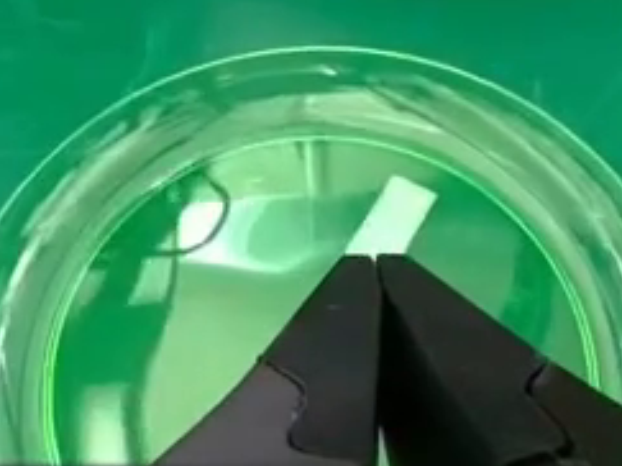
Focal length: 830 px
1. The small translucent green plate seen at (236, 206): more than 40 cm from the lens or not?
No.
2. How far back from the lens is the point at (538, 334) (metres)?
Its depth is about 0.187 m.
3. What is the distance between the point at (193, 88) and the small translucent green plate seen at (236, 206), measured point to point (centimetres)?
~4.1 cm
